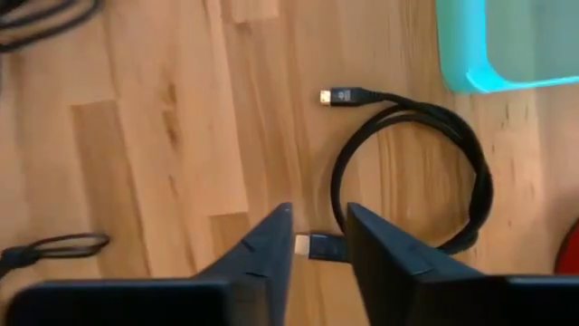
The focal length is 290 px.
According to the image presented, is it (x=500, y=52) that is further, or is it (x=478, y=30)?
(x=500, y=52)

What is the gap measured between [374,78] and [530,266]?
0.189m

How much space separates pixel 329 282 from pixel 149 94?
20.7cm

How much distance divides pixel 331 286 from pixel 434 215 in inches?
3.87

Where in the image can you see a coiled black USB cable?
(412, 172)

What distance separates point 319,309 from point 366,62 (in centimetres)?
19.7

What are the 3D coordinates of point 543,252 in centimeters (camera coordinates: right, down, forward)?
(19.1, 6.8, 22.3)

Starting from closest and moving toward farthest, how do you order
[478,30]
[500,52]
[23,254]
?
1. [478,30]
2. [500,52]
3. [23,254]

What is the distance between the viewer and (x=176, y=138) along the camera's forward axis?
232mm

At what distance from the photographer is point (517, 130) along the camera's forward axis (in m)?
0.218

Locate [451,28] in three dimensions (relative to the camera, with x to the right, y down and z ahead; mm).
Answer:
(104, -89, 192)

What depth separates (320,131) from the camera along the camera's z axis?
0.226m

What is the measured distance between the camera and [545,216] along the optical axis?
0.725 ft

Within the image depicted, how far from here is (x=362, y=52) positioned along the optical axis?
0.723 ft

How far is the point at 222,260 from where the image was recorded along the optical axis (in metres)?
0.064

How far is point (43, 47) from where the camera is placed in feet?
0.763

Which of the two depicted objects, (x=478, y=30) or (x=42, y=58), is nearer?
(x=478, y=30)

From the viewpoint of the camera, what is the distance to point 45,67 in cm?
23.3
